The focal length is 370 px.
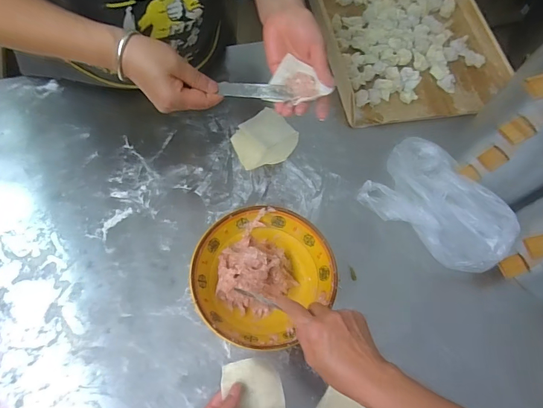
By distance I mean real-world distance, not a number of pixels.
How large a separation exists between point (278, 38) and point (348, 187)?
275mm

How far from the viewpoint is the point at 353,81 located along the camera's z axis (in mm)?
718

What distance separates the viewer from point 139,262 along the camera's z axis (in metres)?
0.571

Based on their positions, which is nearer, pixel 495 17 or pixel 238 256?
pixel 238 256

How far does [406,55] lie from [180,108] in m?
0.517

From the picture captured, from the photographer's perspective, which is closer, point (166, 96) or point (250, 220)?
point (166, 96)

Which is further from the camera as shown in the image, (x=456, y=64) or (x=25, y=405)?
(x=456, y=64)

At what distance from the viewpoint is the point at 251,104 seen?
71.2 cm

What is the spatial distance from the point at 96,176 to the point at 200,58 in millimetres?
278

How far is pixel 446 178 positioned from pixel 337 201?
180 mm

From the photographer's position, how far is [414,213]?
0.596 m

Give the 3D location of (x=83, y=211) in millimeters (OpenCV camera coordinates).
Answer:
(-298, 13, 598)

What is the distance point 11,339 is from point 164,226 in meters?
0.255

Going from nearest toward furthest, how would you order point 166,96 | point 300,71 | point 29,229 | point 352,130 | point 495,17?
point 166,96, point 300,71, point 29,229, point 352,130, point 495,17

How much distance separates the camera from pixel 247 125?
668mm

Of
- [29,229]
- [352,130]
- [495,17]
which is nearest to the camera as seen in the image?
[29,229]

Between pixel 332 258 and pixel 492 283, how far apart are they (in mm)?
325

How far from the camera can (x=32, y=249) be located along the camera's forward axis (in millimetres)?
570

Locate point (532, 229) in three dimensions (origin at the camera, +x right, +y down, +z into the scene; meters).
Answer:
(0.409, 0.039, 0.563)

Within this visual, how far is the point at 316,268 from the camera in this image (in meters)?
0.545

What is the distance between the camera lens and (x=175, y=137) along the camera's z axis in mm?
669

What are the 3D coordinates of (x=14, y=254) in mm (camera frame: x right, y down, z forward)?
(-384, 76, 563)

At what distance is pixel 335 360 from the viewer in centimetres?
36.0
